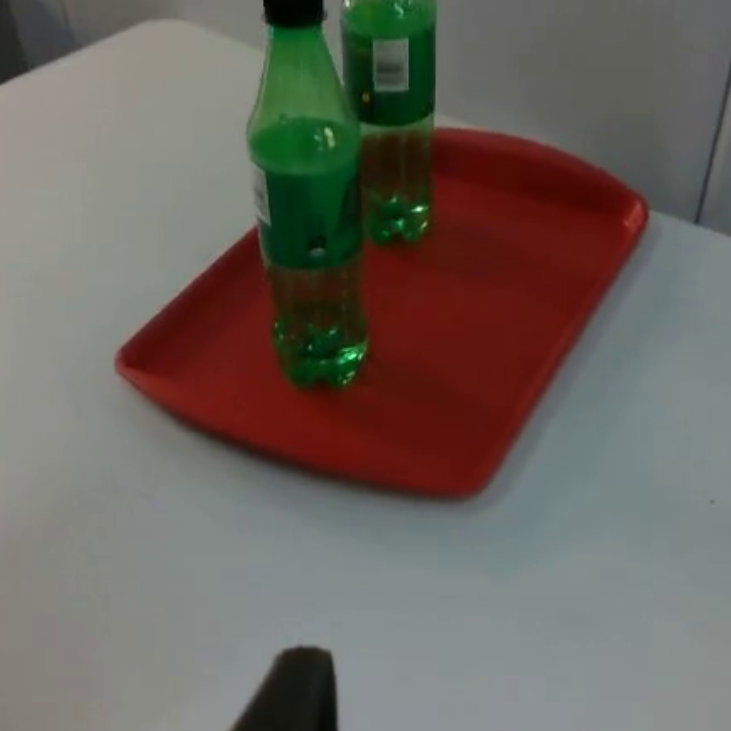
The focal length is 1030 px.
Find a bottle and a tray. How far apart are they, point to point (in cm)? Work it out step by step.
Bottle: pixel (303, 125), depth ≈ 54.1 cm
Tray: pixel (478, 308), depth ≈ 72.0 cm
Difference in the image plane ≈ 13.2 cm
Depth difference = 72.0 - 54.1 = 17.9 cm
Total distance = sqrt(difference in the image plane^2 + depth difference^2) = sqrt(13.2^2 + 17.9^2) = 22.2 cm
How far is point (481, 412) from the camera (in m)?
0.640
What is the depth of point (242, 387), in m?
0.664
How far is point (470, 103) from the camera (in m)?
0.897
